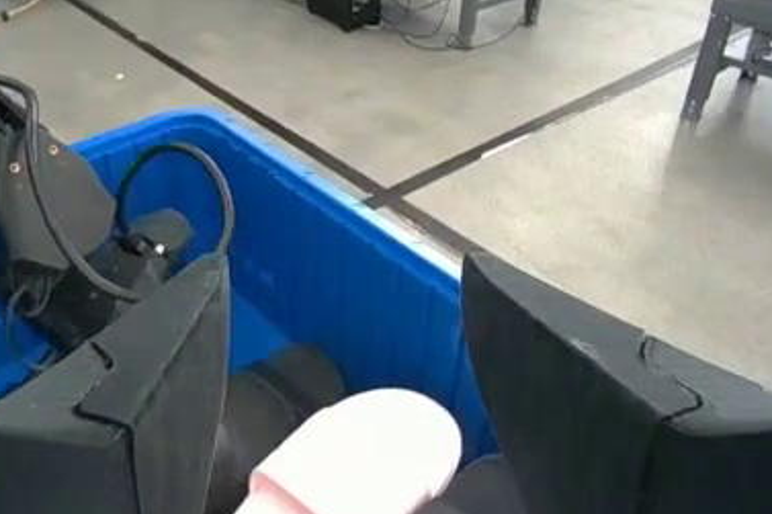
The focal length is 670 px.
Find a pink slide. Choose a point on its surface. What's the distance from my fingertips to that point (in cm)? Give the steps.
Where the fingertips would meet: pixel (362, 281), depth ≈ 10.9 cm
Pink slide: pixel (367, 459), depth ≈ 43.8 cm
Ahead = object depth - fingertip depth = 43.8 - 10.9 = 32.9 cm
Right of the fingertips ≈ 3.6 cm
Down from the fingertips ≈ 17.4 cm
Total distance = √(ahead² + right² + down²) = √(32.9² + 3.6² + 17.4²) = 37.4 cm
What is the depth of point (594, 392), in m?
0.071
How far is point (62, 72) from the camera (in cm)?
323.5
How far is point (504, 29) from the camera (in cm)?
368.1
